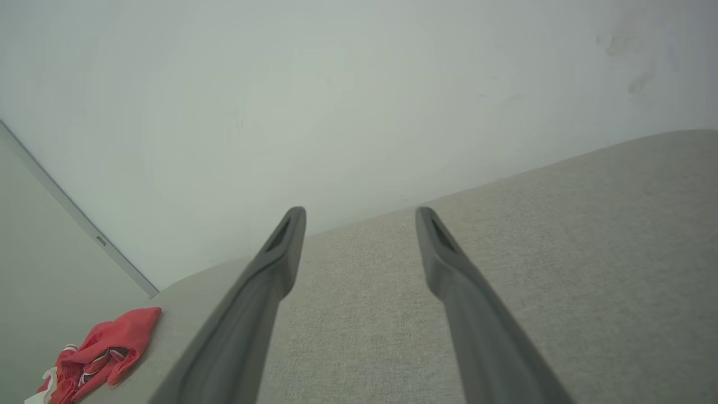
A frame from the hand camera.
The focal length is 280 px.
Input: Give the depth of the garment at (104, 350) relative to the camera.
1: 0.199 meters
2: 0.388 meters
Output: 2
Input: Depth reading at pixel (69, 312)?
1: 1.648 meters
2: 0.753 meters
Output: 2
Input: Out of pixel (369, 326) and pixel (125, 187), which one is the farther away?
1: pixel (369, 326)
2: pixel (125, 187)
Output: 2
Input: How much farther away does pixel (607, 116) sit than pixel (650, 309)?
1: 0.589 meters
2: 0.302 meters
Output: 2
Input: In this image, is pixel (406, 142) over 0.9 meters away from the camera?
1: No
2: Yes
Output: 1
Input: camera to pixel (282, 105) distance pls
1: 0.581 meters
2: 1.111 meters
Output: 1
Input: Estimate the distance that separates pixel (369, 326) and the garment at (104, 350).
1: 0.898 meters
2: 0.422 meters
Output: 2
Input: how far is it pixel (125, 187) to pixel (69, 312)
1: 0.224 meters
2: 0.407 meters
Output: 2
